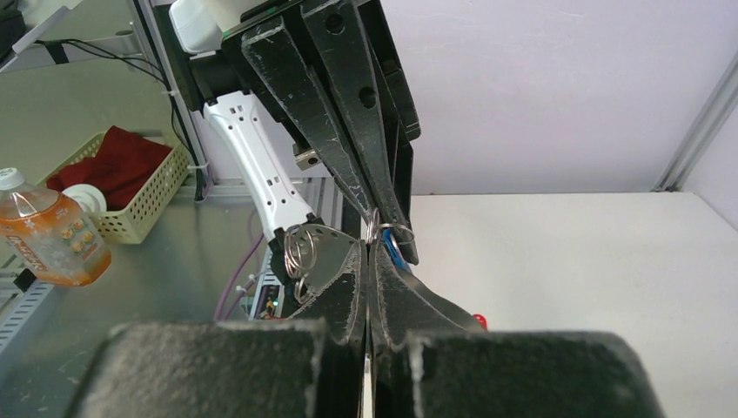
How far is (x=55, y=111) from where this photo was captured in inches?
34.68

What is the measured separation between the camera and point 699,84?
0.703 metres

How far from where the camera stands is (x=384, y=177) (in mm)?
173

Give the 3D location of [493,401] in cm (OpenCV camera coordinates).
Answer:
(1.0, 1.5, 3.0)

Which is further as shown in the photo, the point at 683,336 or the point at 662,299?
the point at 662,299

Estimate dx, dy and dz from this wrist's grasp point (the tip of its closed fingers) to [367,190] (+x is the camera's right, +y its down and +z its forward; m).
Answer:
(-0.001, -0.026, 0.026)

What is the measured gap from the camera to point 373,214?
17.5 cm

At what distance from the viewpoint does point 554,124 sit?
0.755 m

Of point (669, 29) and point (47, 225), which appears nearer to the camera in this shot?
point (47, 225)

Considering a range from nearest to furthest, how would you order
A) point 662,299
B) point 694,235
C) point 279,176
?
point 279,176 < point 662,299 < point 694,235

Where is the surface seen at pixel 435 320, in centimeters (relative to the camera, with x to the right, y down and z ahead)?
(1.3, 2.3, 7.9)

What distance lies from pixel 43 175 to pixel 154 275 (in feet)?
1.491

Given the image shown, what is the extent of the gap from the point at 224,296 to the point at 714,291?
779mm

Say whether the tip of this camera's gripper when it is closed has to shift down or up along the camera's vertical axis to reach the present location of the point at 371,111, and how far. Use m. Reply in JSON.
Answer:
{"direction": "up", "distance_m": 0.060}

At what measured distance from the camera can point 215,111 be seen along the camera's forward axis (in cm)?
47.2

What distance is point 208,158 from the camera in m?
0.787

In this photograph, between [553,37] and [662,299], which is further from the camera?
[553,37]

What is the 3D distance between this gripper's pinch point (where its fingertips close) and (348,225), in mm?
574

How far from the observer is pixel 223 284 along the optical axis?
60.7cm

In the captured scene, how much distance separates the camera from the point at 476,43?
65.3 cm

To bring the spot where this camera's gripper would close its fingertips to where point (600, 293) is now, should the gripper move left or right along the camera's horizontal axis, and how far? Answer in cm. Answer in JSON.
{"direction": "right", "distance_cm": 36.4}

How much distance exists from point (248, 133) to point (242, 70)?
332 mm

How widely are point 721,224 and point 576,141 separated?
0.302m

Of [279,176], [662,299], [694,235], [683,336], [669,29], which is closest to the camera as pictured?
[279,176]

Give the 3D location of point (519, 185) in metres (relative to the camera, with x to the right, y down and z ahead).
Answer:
(0.336, -0.053, 0.853)

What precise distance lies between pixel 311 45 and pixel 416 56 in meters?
0.557

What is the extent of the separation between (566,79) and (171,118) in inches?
31.15
